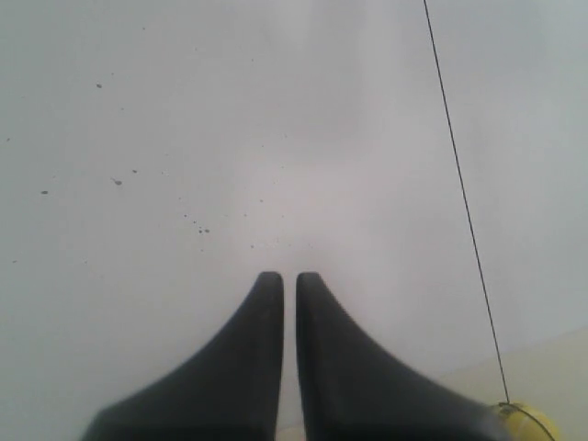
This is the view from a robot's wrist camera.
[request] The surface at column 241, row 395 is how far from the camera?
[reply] 60 millimetres
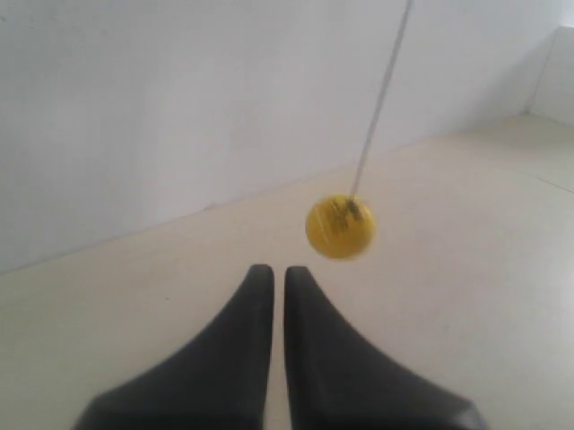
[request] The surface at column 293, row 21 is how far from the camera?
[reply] 587 millimetres
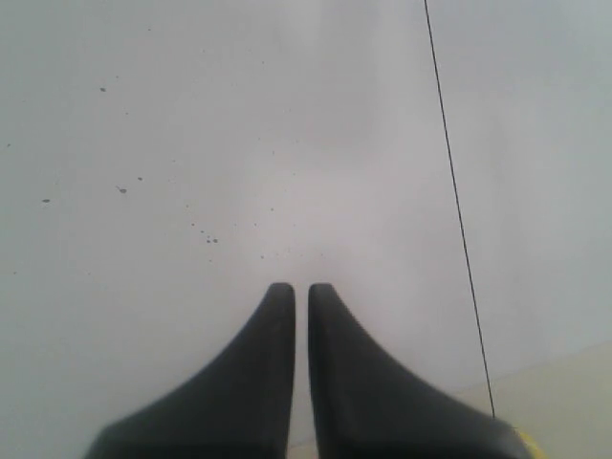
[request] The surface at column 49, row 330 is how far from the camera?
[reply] 591 millimetres
